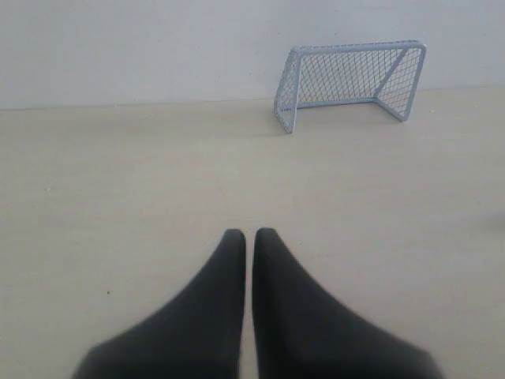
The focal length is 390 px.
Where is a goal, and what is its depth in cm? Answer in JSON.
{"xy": [351, 79], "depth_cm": 68.1}
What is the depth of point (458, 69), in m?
0.75
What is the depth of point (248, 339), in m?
0.30
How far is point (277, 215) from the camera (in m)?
0.43
